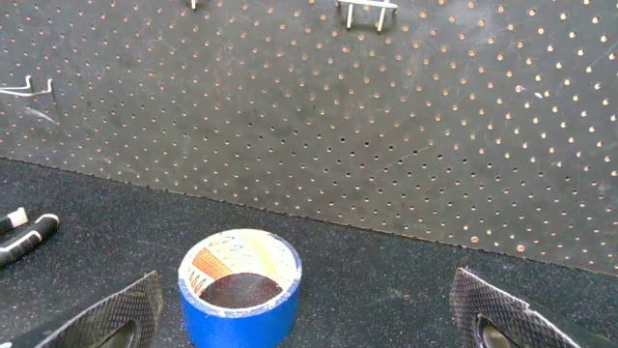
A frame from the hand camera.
### Hey, quick one: is the pegboard at 423,130 or the tape roll closer to the gripper's fingertips?
The tape roll

### Toward the blue tape: must the pegboard at 423,130 shift left or right in the frame?
Left

### In the image, should the tape roll move up or down to reach the blue tape?
Down

### To reach where the blue tape sits, must the pegboard at 423,130 move closer to the camera or farther from the camera?
Closer

